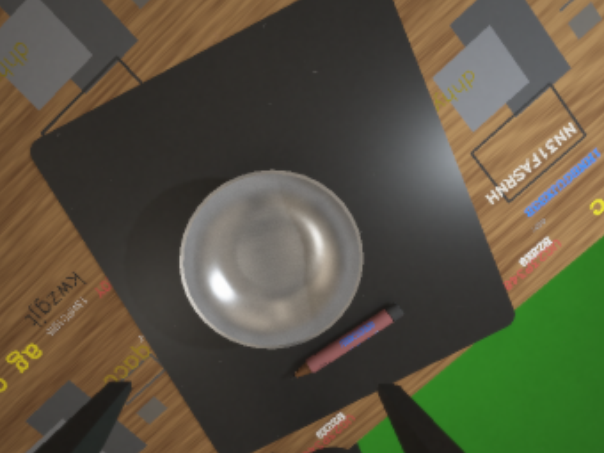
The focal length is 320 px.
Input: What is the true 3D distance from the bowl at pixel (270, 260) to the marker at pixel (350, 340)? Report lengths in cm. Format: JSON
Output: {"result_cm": 11.0}
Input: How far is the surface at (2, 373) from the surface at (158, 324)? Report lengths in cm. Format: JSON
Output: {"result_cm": 16.1}
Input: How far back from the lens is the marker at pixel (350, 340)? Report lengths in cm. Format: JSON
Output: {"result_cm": 31.4}
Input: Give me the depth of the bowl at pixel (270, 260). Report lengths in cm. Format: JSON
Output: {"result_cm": 29.8}
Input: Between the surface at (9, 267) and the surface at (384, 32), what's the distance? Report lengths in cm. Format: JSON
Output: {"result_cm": 39.9}
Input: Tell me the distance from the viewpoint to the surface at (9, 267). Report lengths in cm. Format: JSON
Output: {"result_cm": 26.3}
